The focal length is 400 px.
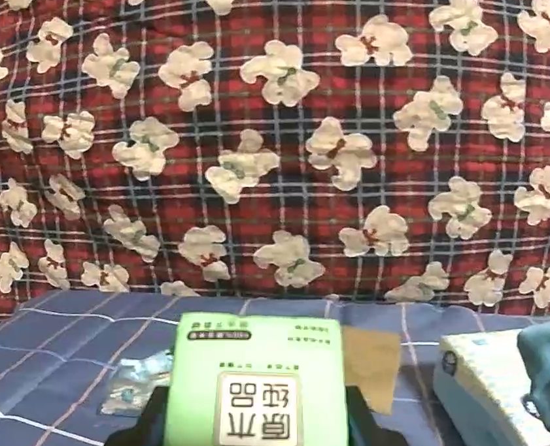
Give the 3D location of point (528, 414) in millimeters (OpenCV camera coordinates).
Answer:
(145, 99, 172)

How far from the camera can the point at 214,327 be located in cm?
11.1

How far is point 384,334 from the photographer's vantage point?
0.30 m

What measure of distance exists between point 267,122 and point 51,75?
0.27 metres

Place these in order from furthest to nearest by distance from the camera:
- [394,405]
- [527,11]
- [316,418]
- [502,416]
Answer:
[527,11] → [394,405] → [502,416] → [316,418]

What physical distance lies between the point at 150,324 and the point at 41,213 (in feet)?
0.83

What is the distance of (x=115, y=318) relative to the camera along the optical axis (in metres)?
0.41

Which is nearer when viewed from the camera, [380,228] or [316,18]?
[316,18]

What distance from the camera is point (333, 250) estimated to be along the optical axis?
0.43 meters

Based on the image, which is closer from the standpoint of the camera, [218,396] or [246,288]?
[218,396]

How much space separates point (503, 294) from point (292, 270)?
0.27 m

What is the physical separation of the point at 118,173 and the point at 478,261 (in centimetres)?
42.9

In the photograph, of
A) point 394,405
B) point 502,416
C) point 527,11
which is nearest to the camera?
point 502,416

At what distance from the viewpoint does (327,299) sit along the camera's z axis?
45.9 centimetres

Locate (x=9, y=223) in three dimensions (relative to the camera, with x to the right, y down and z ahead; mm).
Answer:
(-391, -17, 502)

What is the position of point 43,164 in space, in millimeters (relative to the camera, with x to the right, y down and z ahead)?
(-289, -85, 445)

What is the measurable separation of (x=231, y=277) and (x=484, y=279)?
0.31 m

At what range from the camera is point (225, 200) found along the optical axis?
1.397 feet

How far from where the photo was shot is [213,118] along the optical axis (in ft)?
1.34

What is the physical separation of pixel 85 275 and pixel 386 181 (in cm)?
40.4

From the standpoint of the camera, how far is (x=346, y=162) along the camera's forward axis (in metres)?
0.41

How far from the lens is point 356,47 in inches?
14.94

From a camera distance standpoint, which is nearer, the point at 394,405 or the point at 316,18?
the point at 394,405
